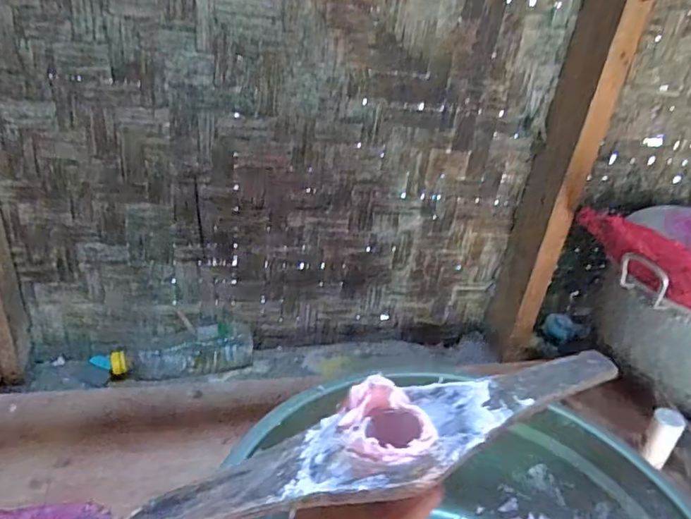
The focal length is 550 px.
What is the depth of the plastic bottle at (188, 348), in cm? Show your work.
Endpoints: (125, 359), (253, 343)
Real size ~ 21.9 cm
Apparent size = sqrt((253 - 125)**2 + (359 - 343)**2) = 129 px
Depth = focal length * real size / apparent size = 550 * 21.9 / 129 = 93.4 cm
